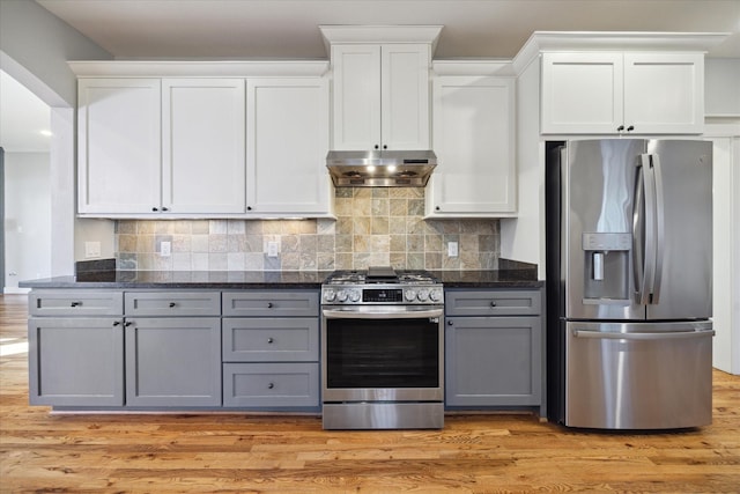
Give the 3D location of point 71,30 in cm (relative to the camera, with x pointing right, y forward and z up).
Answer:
(-208, 298, 150)

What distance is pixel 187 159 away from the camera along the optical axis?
2996 mm

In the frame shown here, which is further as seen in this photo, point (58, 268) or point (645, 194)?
point (58, 268)

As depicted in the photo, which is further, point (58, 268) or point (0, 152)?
point (0, 152)

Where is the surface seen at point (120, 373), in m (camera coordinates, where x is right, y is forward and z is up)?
(-1.54, 2.65, -0.78)

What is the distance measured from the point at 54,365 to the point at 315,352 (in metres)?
1.62

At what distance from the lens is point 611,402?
8.20 feet

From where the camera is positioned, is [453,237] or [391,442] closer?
[391,442]

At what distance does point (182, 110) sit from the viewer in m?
2.99

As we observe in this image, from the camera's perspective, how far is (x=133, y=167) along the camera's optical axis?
300cm

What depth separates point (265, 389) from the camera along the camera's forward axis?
2.67 m

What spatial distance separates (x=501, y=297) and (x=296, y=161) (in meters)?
1.65

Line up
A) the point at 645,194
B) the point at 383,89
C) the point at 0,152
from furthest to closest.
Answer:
the point at 0,152 → the point at 383,89 → the point at 645,194

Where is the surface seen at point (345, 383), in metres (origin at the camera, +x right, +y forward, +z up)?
(-0.15, 2.57, -0.82)

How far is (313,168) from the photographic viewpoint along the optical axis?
2996 mm

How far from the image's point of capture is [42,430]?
2.56 meters

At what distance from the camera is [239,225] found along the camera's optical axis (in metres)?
3.36

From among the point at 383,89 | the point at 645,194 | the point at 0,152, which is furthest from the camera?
the point at 0,152

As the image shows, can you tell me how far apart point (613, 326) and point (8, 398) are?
13.3 ft

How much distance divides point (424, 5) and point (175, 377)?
2786 mm

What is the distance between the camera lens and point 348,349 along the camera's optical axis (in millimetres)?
2574

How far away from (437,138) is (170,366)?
229 cm

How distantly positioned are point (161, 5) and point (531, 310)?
2.99 meters
